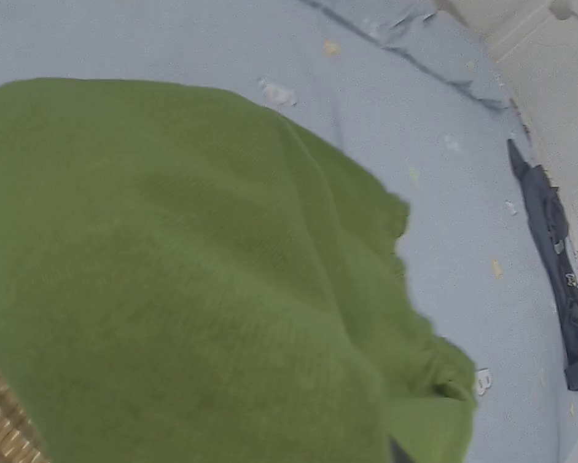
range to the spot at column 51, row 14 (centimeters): 21.3
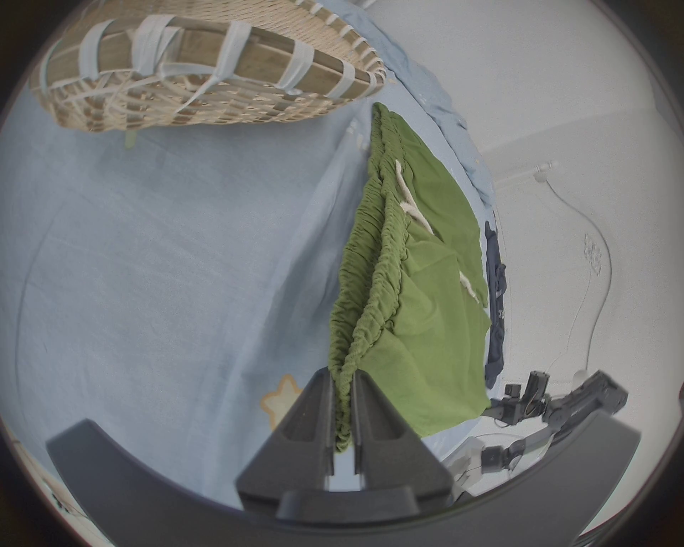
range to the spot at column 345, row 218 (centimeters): 14.8
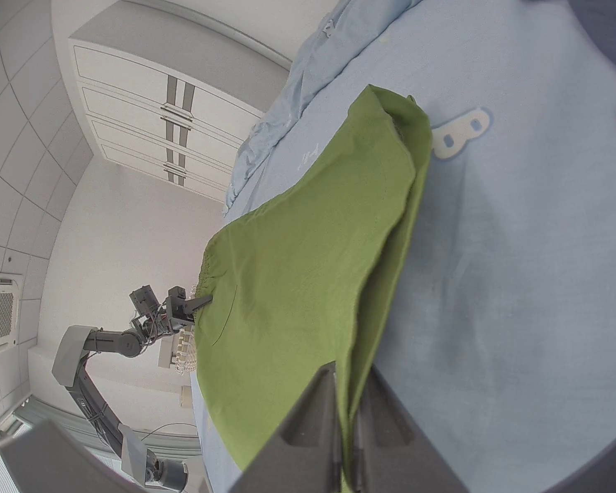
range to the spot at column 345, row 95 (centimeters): 28.1
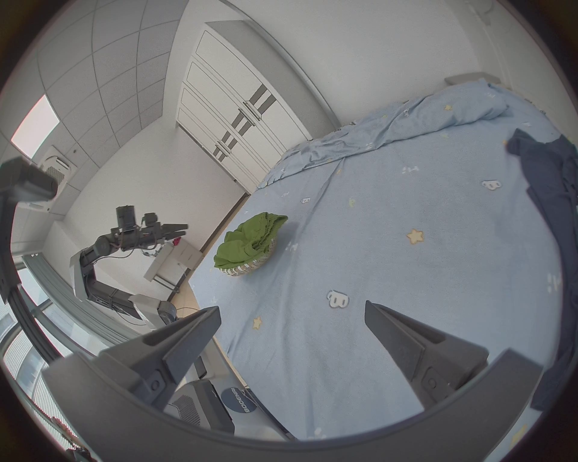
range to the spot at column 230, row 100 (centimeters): 122.5
